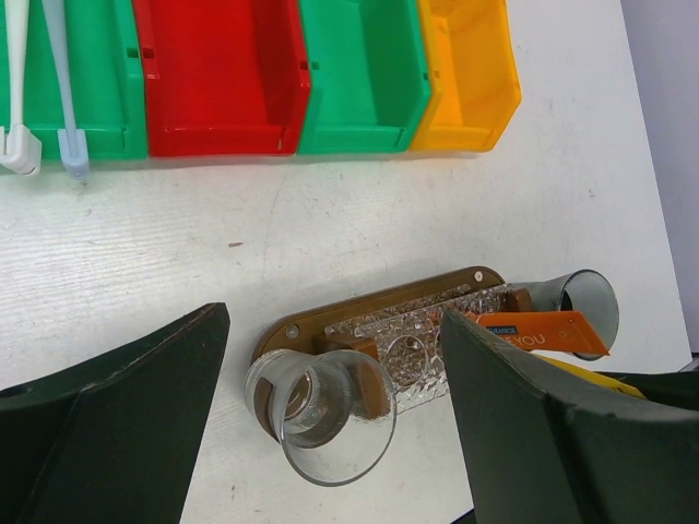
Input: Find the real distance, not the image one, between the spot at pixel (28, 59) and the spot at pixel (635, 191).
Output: 78.3 cm
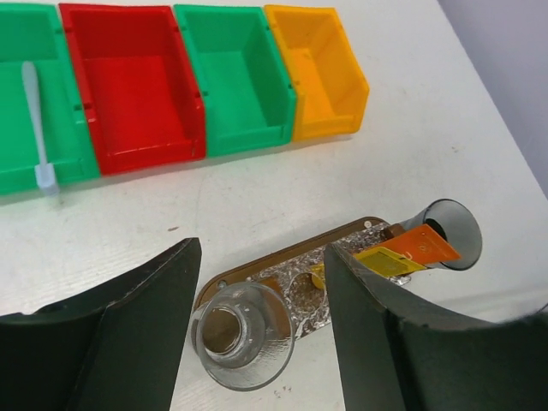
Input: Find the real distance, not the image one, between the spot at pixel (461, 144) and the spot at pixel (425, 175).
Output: 12.8 cm
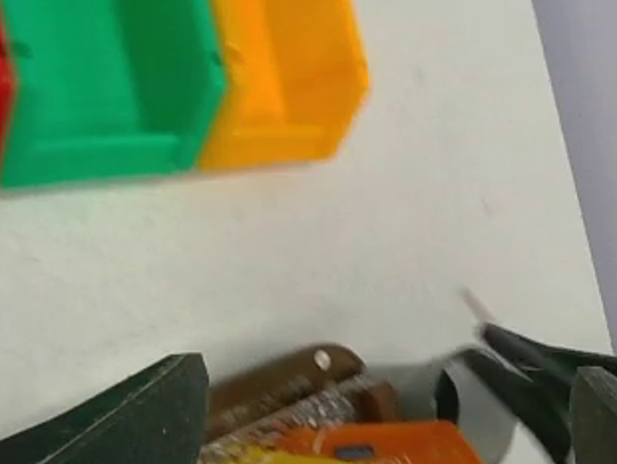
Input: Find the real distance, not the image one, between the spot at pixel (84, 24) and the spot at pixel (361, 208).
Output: 24.7 cm
